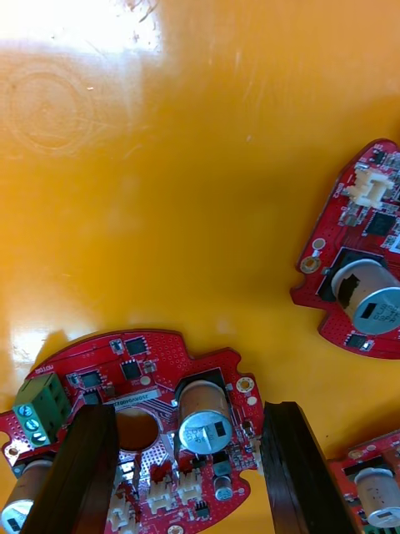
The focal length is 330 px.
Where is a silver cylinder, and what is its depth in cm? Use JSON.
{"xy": [204, 420], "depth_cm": 9.5}
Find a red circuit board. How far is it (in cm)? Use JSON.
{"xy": [162, 362], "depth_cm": 10.8}
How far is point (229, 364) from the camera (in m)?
0.11
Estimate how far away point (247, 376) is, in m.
0.11
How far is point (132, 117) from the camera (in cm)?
8.1
